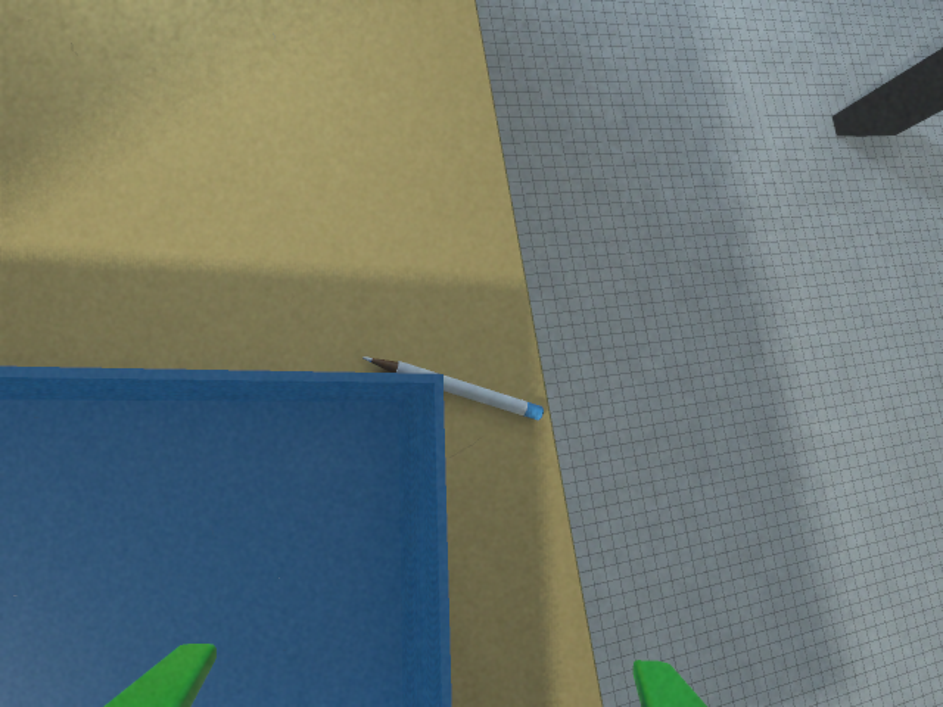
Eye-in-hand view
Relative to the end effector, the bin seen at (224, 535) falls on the left.
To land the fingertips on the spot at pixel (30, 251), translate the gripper 0.222m to the left, 0.040m up and 0.255m forward.
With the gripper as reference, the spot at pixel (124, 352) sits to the left.
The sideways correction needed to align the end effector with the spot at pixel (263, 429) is 0.109m to the left.
